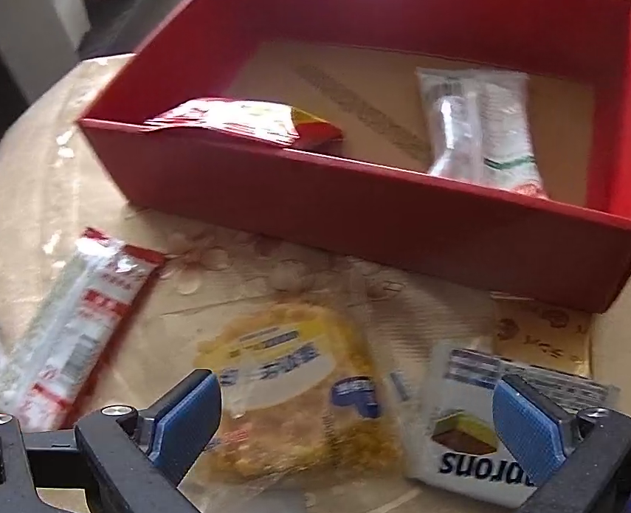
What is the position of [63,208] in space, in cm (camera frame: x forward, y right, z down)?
(33.4, -16.6, -3.1)

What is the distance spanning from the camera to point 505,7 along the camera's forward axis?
30.0 centimetres

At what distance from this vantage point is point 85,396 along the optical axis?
259 millimetres

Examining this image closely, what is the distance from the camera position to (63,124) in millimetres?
385

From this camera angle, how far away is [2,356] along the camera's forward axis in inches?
11.00

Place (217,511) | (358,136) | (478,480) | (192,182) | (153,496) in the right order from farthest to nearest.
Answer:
(358,136), (192,182), (217,511), (478,480), (153,496)

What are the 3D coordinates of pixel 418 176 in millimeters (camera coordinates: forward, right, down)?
(205, 39, -30)

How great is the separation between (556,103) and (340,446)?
240mm

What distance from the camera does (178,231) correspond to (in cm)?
30.5

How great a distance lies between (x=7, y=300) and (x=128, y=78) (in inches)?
5.99

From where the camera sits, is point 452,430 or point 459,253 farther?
point 459,253

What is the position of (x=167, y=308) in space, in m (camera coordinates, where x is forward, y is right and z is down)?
(0.278, -0.077, 0.027)

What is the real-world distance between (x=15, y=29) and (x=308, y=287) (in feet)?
1.522

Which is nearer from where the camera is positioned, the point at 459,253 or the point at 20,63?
the point at 459,253

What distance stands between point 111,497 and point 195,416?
44mm

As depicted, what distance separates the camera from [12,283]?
1.011 feet

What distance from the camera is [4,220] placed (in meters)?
0.341

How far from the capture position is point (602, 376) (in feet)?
0.716

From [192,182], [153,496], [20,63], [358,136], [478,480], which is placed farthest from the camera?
[20,63]

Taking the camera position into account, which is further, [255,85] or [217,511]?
[255,85]

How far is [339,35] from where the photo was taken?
14.49 inches

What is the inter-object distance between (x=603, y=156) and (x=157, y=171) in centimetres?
24.1

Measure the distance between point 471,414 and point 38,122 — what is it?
383 millimetres
